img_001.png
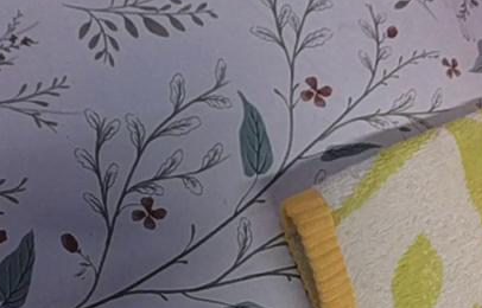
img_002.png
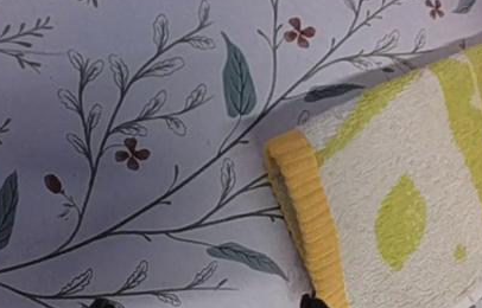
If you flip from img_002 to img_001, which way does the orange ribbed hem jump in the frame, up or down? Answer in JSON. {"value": "down"}
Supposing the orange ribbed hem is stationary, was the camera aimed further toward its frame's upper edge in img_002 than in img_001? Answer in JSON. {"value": "no"}
